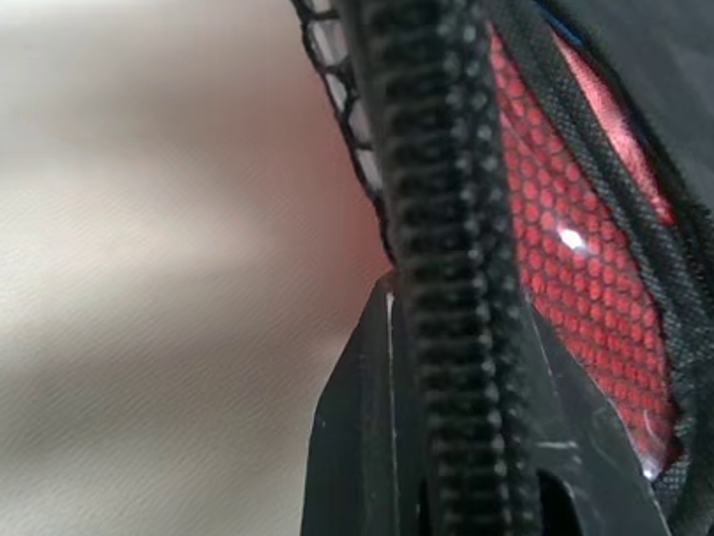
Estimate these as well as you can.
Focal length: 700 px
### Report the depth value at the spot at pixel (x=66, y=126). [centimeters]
The depth is 15 cm.

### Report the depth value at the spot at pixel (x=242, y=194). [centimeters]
The depth is 15 cm.

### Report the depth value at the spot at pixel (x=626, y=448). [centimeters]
The depth is 7 cm.

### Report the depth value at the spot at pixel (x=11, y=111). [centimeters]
The depth is 14 cm.

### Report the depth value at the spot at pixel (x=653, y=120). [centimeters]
The depth is 16 cm.

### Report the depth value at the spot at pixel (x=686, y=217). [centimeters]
The depth is 16 cm.

